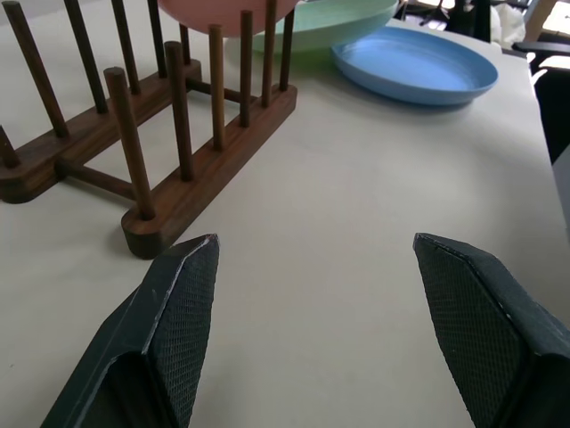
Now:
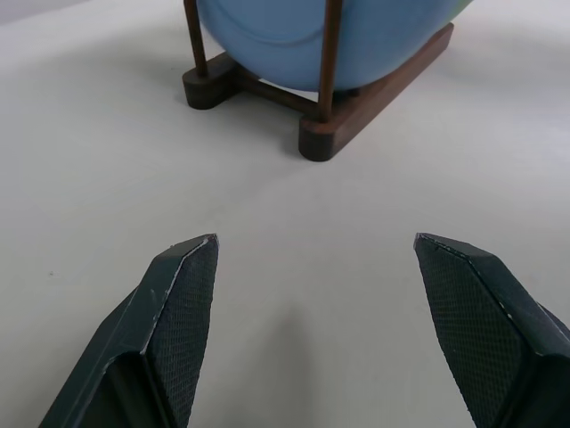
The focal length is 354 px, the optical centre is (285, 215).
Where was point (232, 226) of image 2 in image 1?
[33, 364]
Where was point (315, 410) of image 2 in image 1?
out of view
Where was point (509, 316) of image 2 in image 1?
on the gripper
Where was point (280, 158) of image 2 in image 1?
[107, 258]
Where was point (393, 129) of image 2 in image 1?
[234, 208]
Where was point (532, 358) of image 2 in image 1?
on the gripper
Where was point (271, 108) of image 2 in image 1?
[103, 194]
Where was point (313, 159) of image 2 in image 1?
[144, 256]
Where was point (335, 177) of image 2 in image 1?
hidden
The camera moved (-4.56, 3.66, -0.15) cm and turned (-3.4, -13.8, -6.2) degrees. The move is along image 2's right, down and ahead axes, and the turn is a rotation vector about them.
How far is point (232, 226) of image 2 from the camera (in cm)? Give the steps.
In image 1: (33, 364)
Lens distortion: small
With the camera's turn undone = (33, 364) rotated by (3.4, 13.8, 6.2) degrees = (137, 303)
Shift in x = 137 - 232 = -95 px
Pixels from centre = 137 - 285 = -148 px
Depth = (focal length * move right - pixels from centre * move ahead) / shift = (354 * (-4.56) - (-148) * (-0.15)) / (-95) = (-1614.24 - 22.2) / (-95) = -1636.44 / (-95) = 17.2 cm
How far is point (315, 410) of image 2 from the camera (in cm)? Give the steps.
In image 1: out of view, so can't triangulate
Depth by eye ~ 11.1 cm
